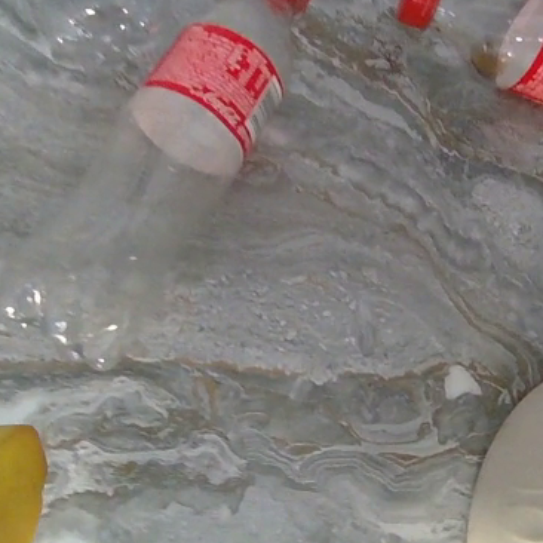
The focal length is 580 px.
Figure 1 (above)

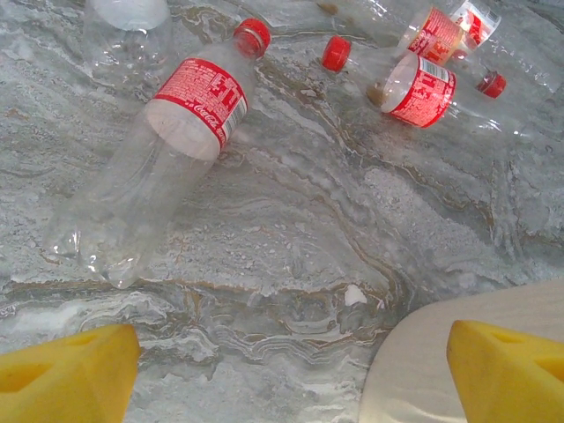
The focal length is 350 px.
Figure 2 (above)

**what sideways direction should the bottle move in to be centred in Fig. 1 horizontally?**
right

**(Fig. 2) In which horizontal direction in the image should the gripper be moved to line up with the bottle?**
left

